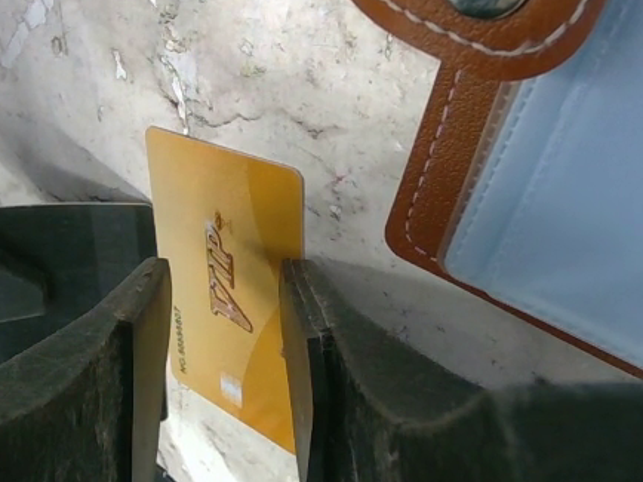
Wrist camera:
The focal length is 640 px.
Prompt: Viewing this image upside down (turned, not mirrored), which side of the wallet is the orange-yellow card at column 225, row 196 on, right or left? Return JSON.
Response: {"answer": "right"}

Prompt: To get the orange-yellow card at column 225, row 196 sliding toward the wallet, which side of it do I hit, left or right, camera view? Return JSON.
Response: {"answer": "left"}

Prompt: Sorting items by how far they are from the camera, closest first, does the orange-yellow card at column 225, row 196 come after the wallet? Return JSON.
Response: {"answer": "yes"}

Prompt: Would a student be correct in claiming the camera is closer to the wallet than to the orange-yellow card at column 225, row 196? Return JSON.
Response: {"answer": "yes"}

